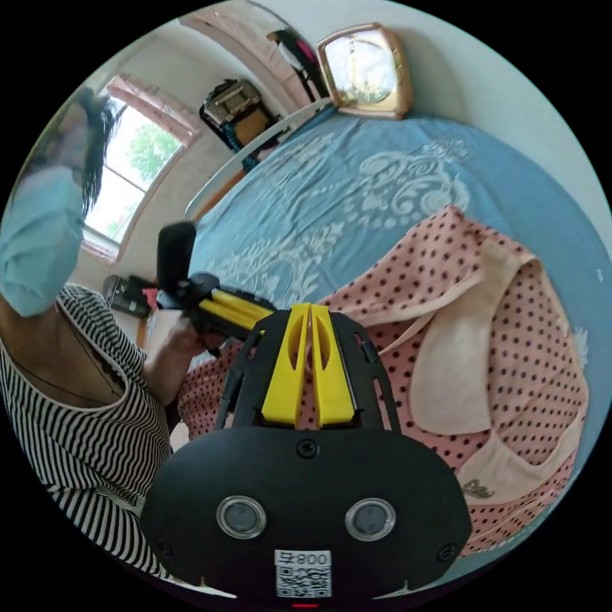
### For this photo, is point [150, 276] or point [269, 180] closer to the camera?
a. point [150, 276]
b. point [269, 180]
b

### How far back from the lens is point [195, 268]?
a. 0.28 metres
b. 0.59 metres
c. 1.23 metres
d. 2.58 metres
b

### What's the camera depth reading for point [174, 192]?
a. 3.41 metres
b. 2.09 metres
b

